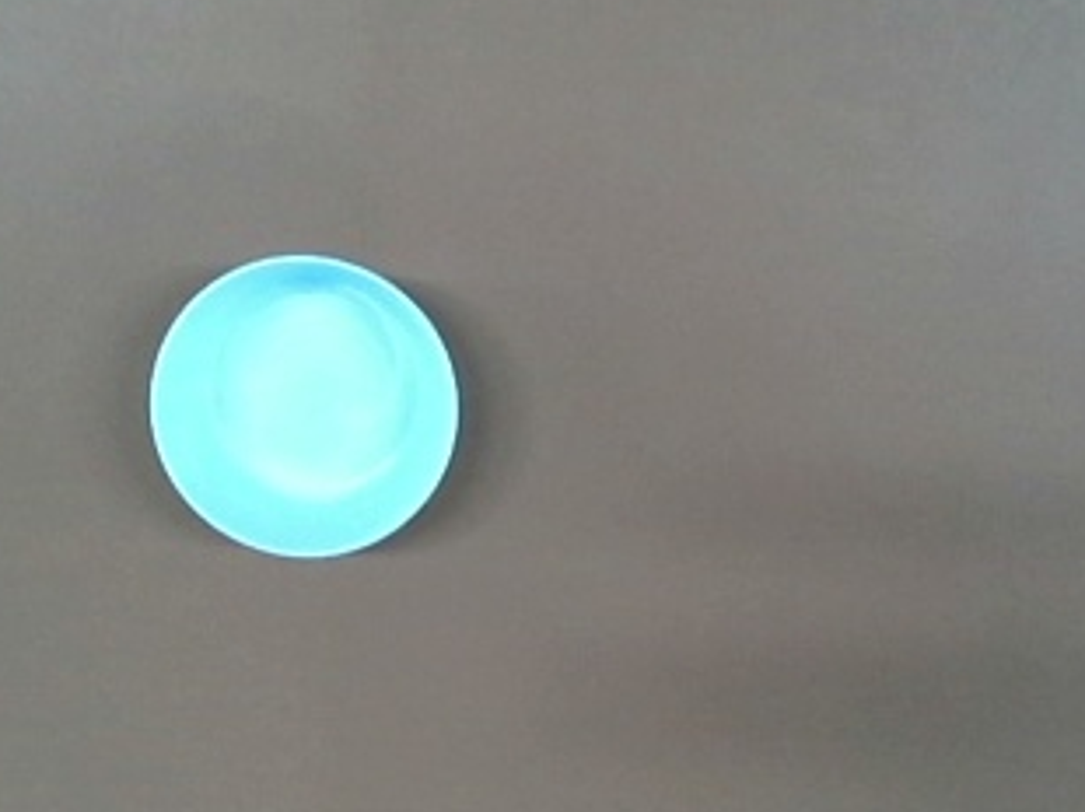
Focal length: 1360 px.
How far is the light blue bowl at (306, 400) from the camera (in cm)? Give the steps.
Real size ~ 12.4 cm
Edge pixels: (148, 407), (460, 407)
Size in the image = 460 - 148 = 312 px
Depth = focal length * real size / size in the image = 1360 * 12.4 / 312 = 54.1 cm
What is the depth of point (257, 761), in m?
0.60
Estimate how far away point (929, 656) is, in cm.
59.9
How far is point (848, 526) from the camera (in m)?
0.59
